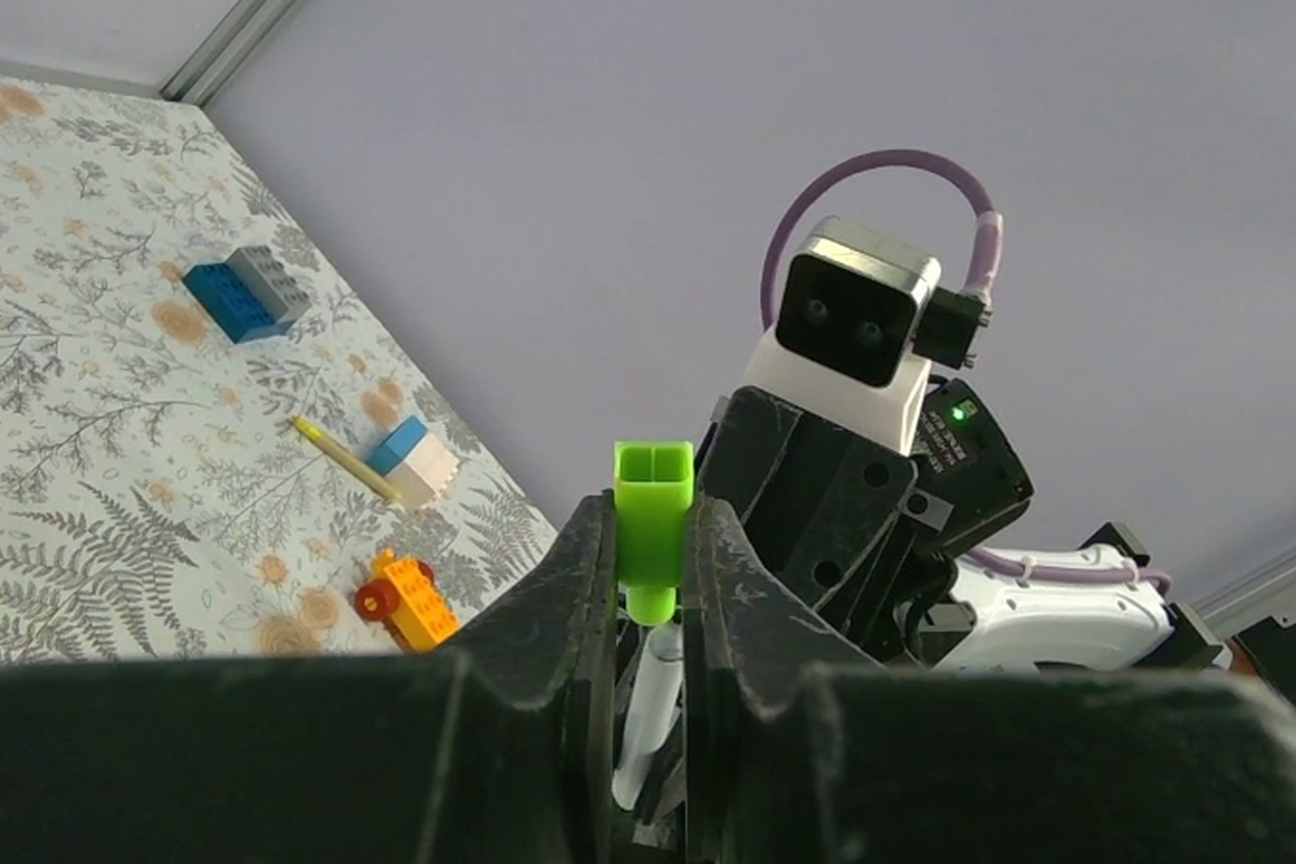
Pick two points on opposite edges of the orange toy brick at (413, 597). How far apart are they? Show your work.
Actual size ≈ 4.7 cm
Edge pixels: (391, 629), (431, 572)
Apparent size = √((431 − 391)² + (629 − 572)²) = 70 px
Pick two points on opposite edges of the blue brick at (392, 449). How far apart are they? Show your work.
Actual size ≈ 5.8 cm
Edge pixels: (373, 469), (421, 422)
Apparent size = √((421 − 373)² + (469 − 422)²) = 67 px
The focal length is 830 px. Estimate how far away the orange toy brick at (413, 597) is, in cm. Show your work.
Depth = focal length × actual size ÷ apparent size = 830 × 4.7 ÷ 70 = 55.7 cm
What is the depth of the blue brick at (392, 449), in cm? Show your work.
Depth = focal length × actual size ÷ apparent size = 830 × 5.8 ÷ 67 = 71.9 cm
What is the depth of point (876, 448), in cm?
24.1
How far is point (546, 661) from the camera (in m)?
0.075
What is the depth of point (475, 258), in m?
0.837
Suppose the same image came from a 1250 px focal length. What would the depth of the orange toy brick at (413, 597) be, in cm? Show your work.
Depth = focal length × actual size ÷ apparent size = 1250 × 4.7 ÷ 70 = 83.9 cm
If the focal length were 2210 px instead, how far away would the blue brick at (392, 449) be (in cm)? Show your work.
Depth = focal length × actual size ÷ apparent size = 2210 × 5.8 ÷ 67 = 191.3 cm
